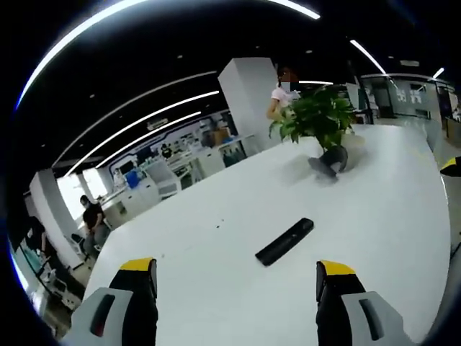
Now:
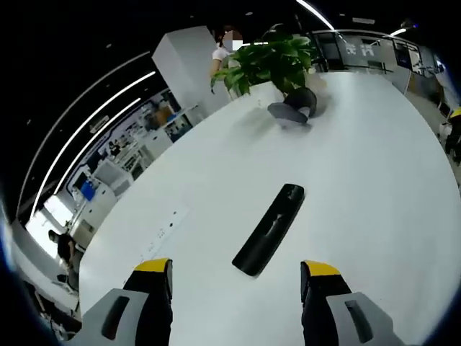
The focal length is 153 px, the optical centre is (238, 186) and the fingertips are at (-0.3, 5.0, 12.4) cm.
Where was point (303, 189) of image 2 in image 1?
[313, 224]
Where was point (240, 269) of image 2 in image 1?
[259, 260]
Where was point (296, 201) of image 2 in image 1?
[306, 230]
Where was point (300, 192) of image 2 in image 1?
[310, 225]
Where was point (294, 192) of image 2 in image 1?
[307, 224]
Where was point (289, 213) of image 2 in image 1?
[299, 236]
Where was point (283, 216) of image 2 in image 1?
[295, 236]
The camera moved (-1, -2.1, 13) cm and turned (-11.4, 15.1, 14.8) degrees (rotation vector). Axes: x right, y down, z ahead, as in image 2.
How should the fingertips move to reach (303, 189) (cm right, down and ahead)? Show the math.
Same point in image 1: (313, 224)
Lens distortion: too large to triangulate
Depth by eye ≈ 22.0 cm
Right of the camera ≈ 10.0 cm
Down from the camera ≈ 0.5 cm
Offset = (right, down, depth) − fingertips = (10.0, 0.5, 22.0) − (-0.3, 5.0, 12.4) = (10.3, -4.5, 9.6) cm
Would the fingertips close on that exact spot? no
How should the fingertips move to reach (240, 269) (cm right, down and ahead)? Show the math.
Same point in image 1: (259, 260)
Lens distortion: large, but it has little effect on this depth
Without the rotation = (259, 260) rotated by (11.4, -15.1, -14.8) degrees = (232, 223)
Disparity in y = 223 − 269 = -46 px
Pixels from centre = 223 − 186 = 37 px
Depth = (focal length × move down − pixels from centre × move ahead) / disparity = (153 × (-2.1) − 37 × 13) / (-46) = (-321.3 − 481) / (-46) = -802.3 / (-46) = 17.4 cm
Right of the camera ≈ 0.3 cm
Down from the camera ≈ 10.7 cm
Offset = (right, down, depth) − fingertips = (0.3, 10.7, 17.4) − (-0.3, 5.0, 12.4) = (0.6, 5.7, 5.0) cm
Would the fingertips close on that exact spot? no
